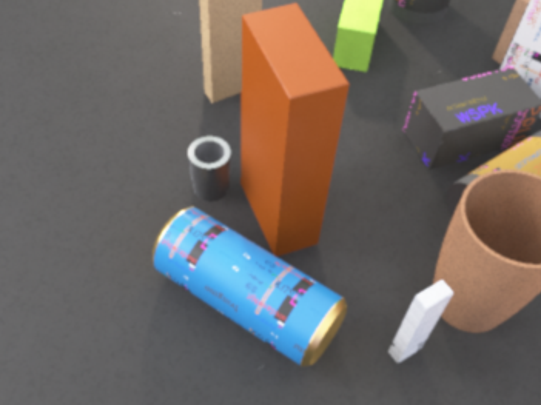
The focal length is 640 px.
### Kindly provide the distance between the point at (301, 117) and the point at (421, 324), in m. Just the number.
0.147

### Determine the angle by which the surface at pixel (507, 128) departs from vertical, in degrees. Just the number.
0

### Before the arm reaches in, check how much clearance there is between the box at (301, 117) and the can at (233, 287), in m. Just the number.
0.017

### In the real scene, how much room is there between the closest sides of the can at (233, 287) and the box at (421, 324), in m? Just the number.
0.036

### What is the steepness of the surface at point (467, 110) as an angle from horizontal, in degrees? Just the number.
0

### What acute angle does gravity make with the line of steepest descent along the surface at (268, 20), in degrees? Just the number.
90

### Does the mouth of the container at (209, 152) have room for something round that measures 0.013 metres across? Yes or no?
Yes.

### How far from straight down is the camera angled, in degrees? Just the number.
37

